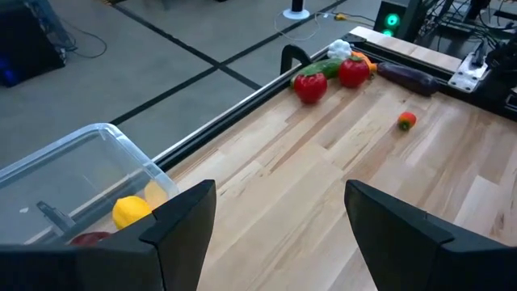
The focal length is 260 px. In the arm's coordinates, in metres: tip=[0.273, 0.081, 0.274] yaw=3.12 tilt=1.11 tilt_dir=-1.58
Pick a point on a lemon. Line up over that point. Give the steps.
Lemon: at (132, 212)
Where the gripper would land: below the image
Error right in the image ≈ -0.194 m
Error up in the image ≈ 0.125 m
Image right, in the arm's axes = (cos(yaw), sin(yaw)) = (cos(3.12), sin(3.12)) = (-1.000, 0.022)
Image up, in the arm's axes = (-sin(yaw), cos(yaw)) = (-0.022, -1.000)
Move = error right × image right + error up × image up = -0.194 × (-1.000, 0.022) + 0.125 × (-0.022, -1.000) = (0.191, -0.129) m
Goal = tip + move = (0.273, 0.081) + (0.191, -0.129) = (0.464, -0.048) m
Length of the move = √(0.191² + (-0.129)²) = 0.230 m
Lined up already (within 0.02 m)? 0.230 ≥ 0.02, so no
